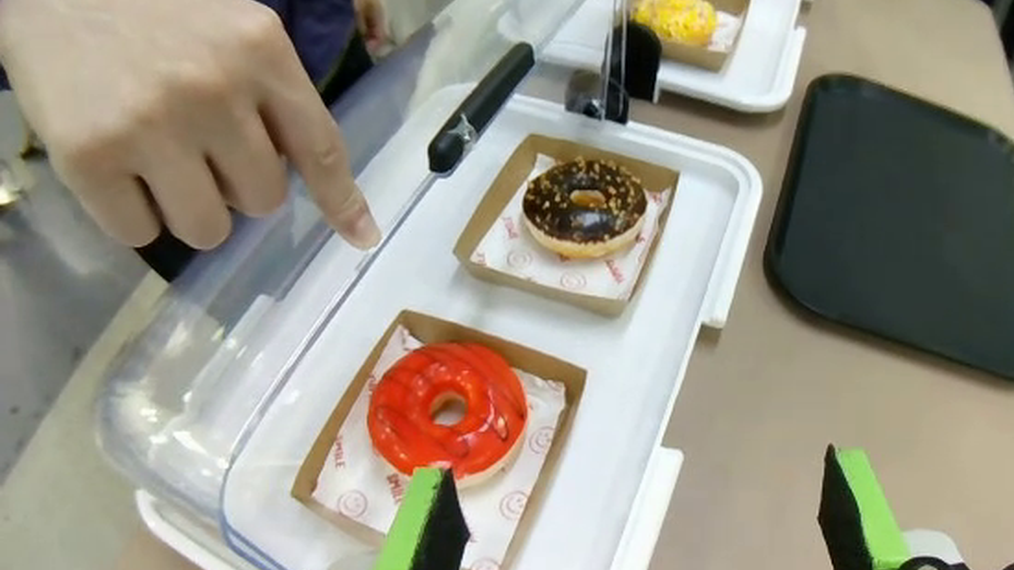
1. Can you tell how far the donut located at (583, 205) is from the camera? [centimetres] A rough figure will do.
50 cm
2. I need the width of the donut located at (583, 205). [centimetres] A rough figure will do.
9 cm
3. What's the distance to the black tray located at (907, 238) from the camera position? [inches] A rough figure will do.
21 in
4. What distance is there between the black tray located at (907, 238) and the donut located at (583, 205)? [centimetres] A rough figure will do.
28 cm
